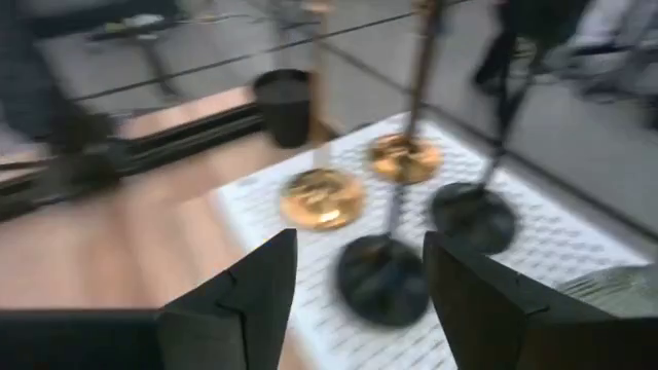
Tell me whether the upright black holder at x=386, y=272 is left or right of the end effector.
It's right for the upright black holder at x=386, y=272.

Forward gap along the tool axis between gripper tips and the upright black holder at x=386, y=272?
0.087 m more.

